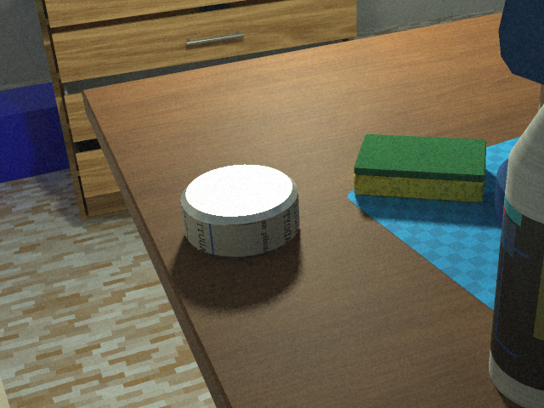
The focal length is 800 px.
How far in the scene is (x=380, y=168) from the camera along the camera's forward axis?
23.96 inches

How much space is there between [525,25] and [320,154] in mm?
231

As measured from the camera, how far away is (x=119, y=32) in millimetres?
2088

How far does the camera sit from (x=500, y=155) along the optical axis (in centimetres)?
66.8

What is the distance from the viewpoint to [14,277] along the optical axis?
85.40 inches

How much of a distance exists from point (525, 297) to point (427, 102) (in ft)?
1.362

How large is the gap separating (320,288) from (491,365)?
127 mm

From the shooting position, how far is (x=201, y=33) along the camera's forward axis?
84.73 inches

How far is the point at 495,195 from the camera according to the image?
57.5 centimetres

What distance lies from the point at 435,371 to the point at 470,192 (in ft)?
0.629

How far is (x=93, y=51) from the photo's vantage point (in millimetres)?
2092

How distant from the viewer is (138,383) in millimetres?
1770

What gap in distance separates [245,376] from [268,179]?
0.572 feet

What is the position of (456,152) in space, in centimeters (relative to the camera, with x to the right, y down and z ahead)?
(14.4, -4.0, 62.4)

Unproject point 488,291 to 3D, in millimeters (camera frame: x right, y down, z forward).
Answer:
(138, 55, 507)

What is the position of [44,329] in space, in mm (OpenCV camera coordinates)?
(-562, 310, 1961)

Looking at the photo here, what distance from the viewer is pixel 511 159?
377 mm
